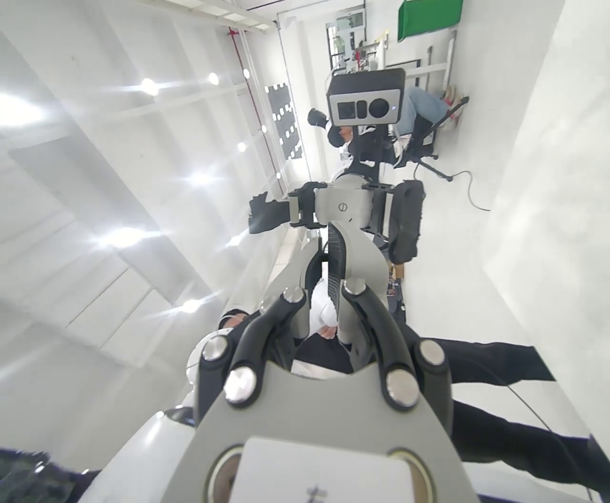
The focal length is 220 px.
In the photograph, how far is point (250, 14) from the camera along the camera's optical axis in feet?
16.67

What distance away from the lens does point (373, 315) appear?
0.07 metres

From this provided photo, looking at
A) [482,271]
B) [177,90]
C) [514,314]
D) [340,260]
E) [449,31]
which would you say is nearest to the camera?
[340,260]

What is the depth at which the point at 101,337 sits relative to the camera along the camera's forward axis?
3.33m

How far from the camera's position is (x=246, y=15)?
4.97 metres

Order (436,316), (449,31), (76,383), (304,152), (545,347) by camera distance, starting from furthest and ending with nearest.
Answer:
(304,152)
(76,383)
(436,316)
(449,31)
(545,347)

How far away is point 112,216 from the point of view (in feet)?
11.03

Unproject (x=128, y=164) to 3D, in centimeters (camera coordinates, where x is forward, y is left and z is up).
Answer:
(332.3, 305.2, 110.7)

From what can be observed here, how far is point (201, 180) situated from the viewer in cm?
438.0

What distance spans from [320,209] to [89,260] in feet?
15.34

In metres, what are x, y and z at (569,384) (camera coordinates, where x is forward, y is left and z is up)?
(0.248, -0.291, -0.176)

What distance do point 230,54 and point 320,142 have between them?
306.3 centimetres

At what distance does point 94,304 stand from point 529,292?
194.32 inches

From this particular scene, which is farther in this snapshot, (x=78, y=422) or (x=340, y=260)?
(x=78, y=422)

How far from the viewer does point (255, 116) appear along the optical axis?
19.928 feet

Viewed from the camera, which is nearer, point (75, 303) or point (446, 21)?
point (446, 21)

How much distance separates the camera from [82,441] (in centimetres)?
295.3

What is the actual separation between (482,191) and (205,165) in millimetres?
4819

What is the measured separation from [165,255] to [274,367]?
16.319 feet

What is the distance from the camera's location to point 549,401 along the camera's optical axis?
1.12m

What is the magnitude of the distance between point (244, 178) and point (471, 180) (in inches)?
202.46

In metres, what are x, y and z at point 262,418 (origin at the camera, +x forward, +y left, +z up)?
(0.054, 0.016, -0.047)
